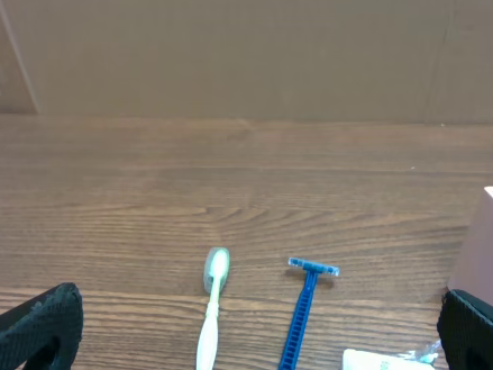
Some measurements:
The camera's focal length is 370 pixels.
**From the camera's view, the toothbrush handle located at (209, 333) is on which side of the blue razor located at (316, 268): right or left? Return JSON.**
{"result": "left"}

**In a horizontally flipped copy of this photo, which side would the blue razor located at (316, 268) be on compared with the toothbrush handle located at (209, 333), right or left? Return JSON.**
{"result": "left"}

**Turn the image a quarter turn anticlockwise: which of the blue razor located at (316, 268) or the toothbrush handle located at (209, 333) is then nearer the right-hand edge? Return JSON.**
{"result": "the toothbrush handle"}

